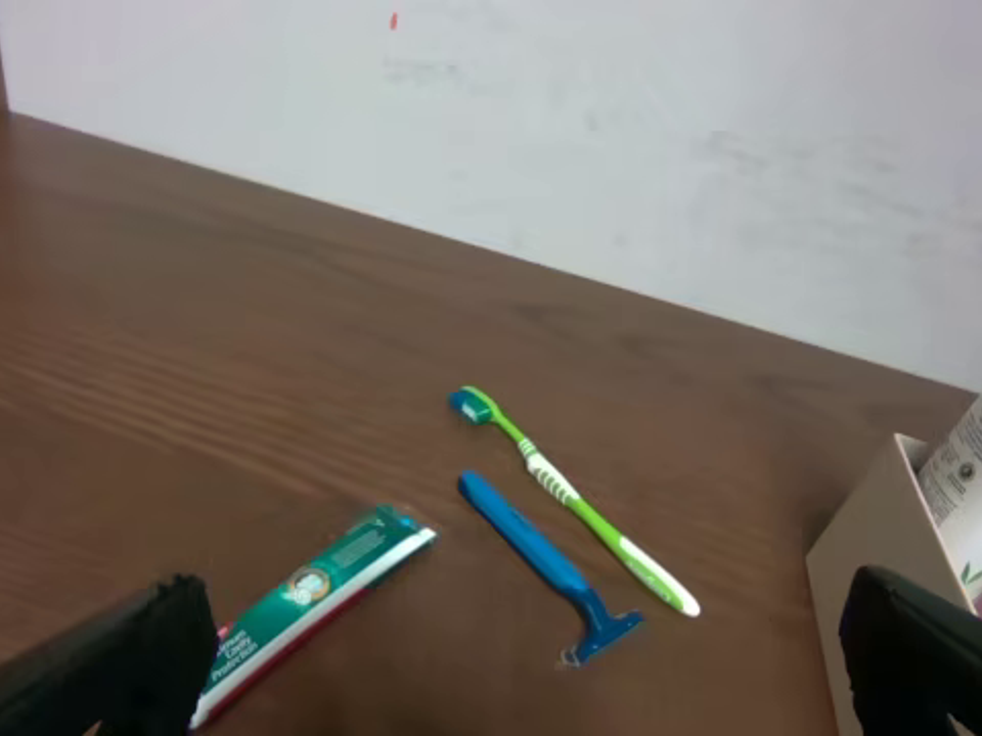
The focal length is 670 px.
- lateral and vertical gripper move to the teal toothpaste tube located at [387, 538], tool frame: Left: 2.2 inches and down: 4.9 inches
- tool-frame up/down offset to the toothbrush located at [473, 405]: Down: 4.8 inches
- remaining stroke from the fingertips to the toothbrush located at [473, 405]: 10.9 inches
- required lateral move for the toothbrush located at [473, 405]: Left
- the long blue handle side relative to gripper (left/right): Right
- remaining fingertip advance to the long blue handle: 6.3 inches
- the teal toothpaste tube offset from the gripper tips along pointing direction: 6.4 inches
